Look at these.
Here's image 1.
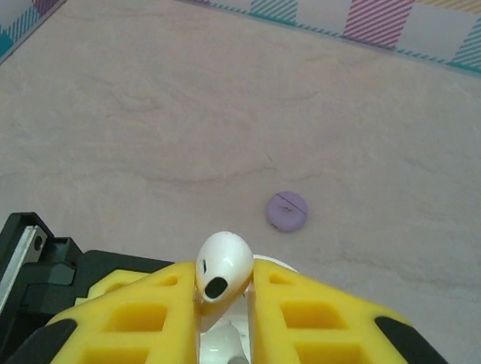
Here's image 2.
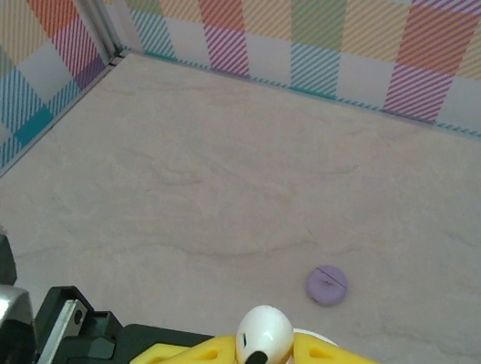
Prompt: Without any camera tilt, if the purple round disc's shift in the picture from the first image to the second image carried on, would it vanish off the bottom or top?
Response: bottom

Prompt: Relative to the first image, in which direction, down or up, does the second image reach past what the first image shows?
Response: up

